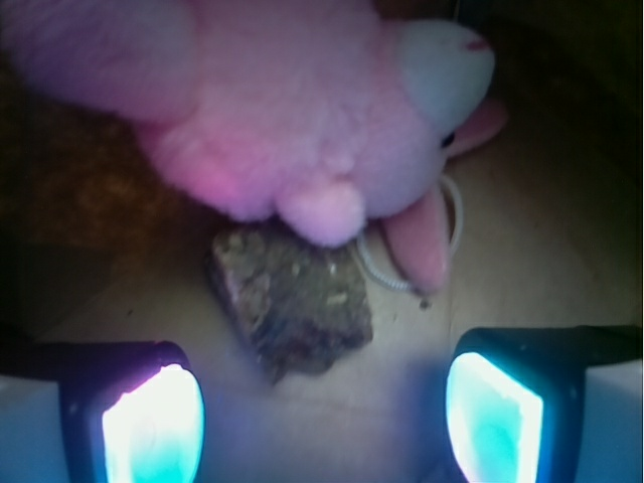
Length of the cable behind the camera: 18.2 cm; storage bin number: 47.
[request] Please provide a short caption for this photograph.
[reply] Pink plush toy beside a rough rock
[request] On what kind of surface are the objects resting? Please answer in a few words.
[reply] A flat, pale surface
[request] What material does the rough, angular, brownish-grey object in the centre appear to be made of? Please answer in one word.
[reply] Stone
[request] what is distance of the rock at column 293, row 303 to the camera
[reply] 83 mm
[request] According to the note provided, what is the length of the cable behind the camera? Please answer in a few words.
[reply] 18.2 cm
[request] Point column 375, row 271 — depth?
[reply] 103 mm
[request] In the actual world, point column 341, row 376 is how far from the rock at column 293, row 303?
[reply] 29 mm
